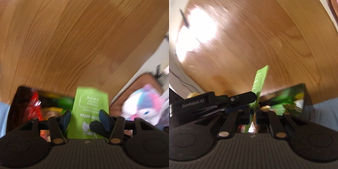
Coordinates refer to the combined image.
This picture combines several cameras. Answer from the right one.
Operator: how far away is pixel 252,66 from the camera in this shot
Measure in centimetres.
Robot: Somewhere near 30.2 cm.
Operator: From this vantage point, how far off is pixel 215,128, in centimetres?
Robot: 6.4 cm, roughly.
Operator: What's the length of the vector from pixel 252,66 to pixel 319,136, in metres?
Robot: That's roughly 0.275 m.
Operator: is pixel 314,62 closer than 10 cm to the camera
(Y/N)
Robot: N.
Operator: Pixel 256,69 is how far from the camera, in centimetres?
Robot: It's roughly 30.4 cm from the lens.
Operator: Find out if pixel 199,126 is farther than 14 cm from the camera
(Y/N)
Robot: N.
